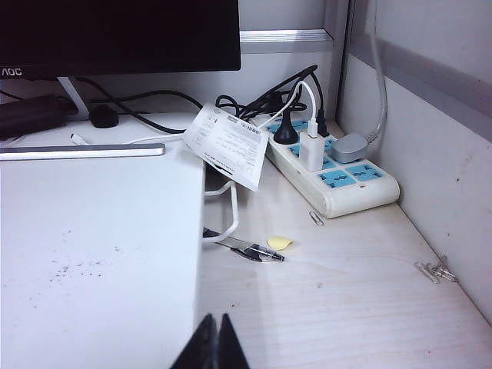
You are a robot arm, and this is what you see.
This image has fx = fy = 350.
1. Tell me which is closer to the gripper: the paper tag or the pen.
pen
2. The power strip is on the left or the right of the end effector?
right
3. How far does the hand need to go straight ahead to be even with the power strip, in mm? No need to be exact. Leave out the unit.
322
